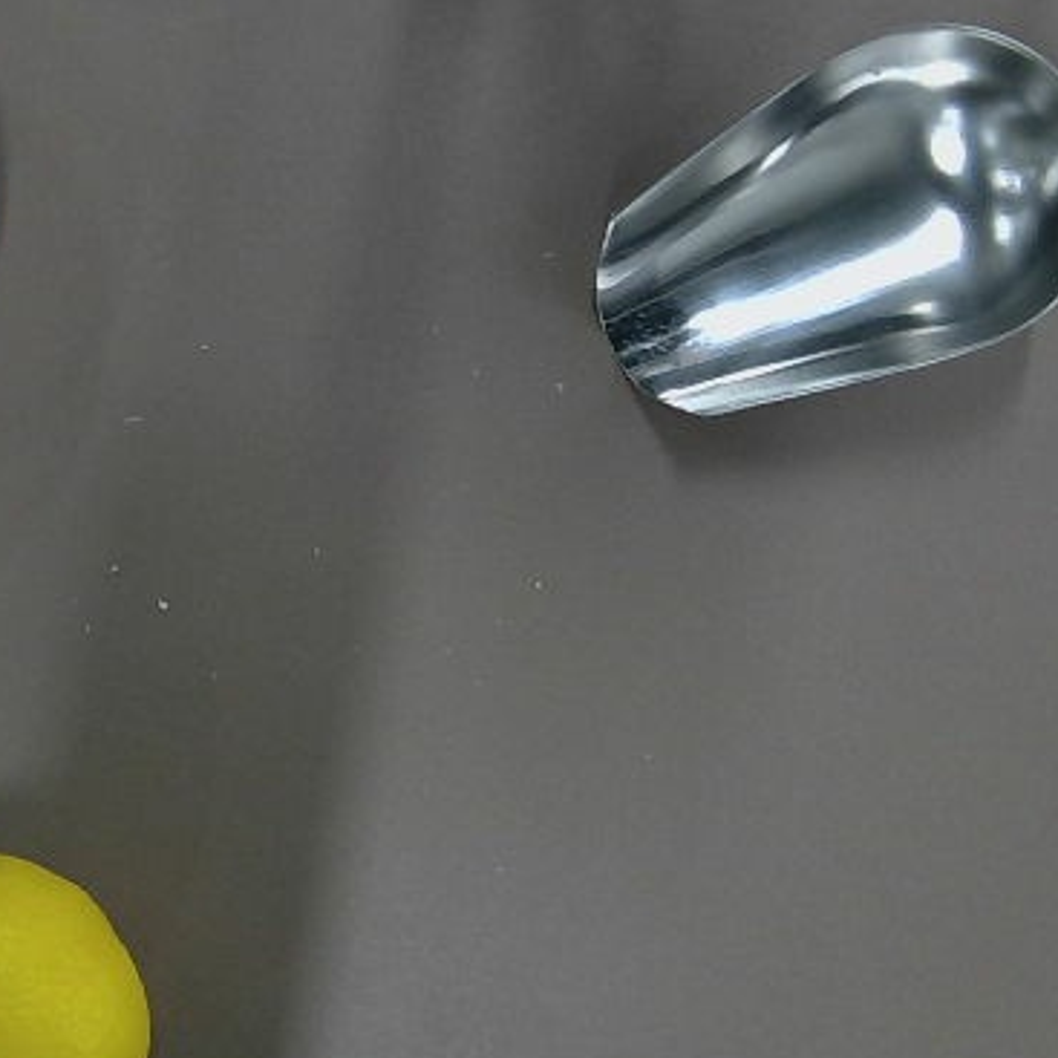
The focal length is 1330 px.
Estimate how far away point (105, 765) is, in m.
0.413
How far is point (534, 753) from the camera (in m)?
0.408
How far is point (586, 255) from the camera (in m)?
0.428
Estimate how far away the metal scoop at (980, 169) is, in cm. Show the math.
Real size ≈ 9.1 cm
Edges: (933, 27), (1032, 322)
Size in pixels = √((1032 - 933)² + (322 - 27)²) = 311 px
Distance = focal length · real size / size in pixels = 1330 · 9.1 / 311 = 38.9 cm
